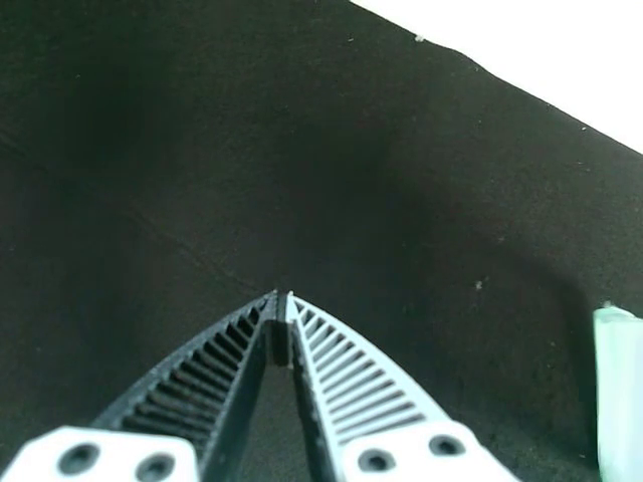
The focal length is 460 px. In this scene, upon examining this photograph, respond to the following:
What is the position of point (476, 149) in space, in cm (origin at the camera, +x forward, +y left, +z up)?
(38.4, -13.9, 7.2)

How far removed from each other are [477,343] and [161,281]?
0.788ft

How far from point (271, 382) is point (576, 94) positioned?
354 mm

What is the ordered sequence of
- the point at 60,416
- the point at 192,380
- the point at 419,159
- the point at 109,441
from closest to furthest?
the point at 109,441 → the point at 192,380 → the point at 60,416 → the point at 419,159

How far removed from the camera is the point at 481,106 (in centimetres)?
39.4

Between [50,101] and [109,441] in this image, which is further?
[50,101]

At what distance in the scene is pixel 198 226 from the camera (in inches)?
13.55

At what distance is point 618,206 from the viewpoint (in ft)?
1.267

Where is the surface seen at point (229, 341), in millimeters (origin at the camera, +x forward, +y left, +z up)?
(110, 20, -26)

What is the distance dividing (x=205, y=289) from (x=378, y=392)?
0.850 feet

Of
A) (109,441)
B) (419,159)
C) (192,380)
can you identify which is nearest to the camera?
(109,441)

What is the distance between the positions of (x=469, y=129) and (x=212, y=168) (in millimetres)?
217

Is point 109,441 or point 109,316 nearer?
point 109,441

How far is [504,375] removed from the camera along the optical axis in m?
0.344

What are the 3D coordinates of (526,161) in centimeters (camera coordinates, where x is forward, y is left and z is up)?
(38.7, -18.2, 6.2)

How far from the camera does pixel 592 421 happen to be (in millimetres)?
343

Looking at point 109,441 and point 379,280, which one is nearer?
point 109,441

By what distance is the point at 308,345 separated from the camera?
0.108 metres

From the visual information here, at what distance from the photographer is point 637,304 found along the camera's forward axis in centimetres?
36.8

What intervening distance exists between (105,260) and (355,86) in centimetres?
24.1

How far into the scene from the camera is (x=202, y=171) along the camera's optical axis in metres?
0.354

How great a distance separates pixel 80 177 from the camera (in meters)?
0.343

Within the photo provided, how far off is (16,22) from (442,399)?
1.452 feet
